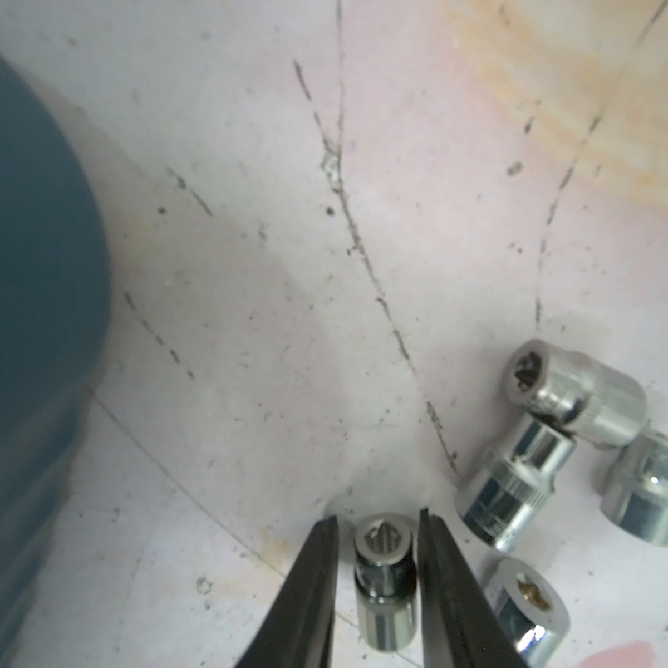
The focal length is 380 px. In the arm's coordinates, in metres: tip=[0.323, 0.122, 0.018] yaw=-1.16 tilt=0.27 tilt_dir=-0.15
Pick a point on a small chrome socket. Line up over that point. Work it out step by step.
Small chrome socket: pixel (386, 583)
Where the gripper would land: (375, 540)
Offset right in the picture ≈ 0.001 m
Offset up in the picture ≈ -0.004 m
Picture right, in the arm's axes = (cos(yaw), sin(yaw)) = (cos(-1.16), sin(-1.16)) = (0.399, -0.917)
Picture up, in the arm's axes = (-sin(yaw), cos(yaw)) = (0.917, 0.399)
Move = offset right × picture right + offset up × picture up = 0.001 × (0.399, -0.917) + (-0.004) × (0.917, 0.399) = (-0.003, -0.003) m
Goal = tip + move = (0.323, 0.122) + (-0.003, -0.003) = (0.320, 0.119) m
Length of the move = √((-0.003)² + (-0.003)²) = 0.004 m
Lined up before moving (within 0.02 m)? 0.004 < 0.02, so yes
